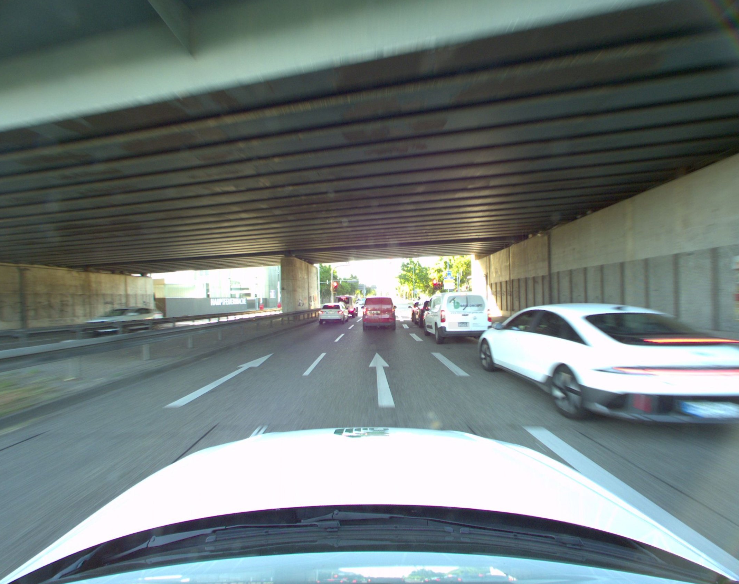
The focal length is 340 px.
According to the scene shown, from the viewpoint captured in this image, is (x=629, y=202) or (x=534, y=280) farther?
(x=534, y=280)

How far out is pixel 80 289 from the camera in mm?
28047

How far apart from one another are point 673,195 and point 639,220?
1.36 m

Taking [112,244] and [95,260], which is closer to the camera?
[112,244]

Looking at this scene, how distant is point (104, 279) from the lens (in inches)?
1209

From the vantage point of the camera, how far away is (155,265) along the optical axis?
96.4 feet

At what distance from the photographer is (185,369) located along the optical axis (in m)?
7.68

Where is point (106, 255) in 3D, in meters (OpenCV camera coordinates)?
(-18.22, -2.45, 22.51)

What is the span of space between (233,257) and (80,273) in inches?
560

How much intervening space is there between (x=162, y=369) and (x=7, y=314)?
84.1ft

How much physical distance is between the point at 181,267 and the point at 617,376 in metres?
35.6

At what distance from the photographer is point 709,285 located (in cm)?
878

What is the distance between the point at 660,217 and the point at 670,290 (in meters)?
2.15

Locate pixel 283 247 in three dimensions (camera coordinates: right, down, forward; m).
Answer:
(-5.73, -2.86, 21.89)

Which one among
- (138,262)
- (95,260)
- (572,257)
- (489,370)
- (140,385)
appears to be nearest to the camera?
(140,385)

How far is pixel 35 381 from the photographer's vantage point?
6.01 meters

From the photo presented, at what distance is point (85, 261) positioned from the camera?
985 inches

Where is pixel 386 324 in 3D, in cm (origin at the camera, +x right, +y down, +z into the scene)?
(81, 169, 1743)

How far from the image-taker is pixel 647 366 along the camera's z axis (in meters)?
3.69

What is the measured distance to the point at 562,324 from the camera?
503 cm

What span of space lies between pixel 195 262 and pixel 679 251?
30.4 meters

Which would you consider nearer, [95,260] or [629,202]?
[629,202]

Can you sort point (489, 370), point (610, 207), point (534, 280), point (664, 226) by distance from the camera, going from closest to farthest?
point (489, 370) → point (664, 226) → point (610, 207) → point (534, 280)
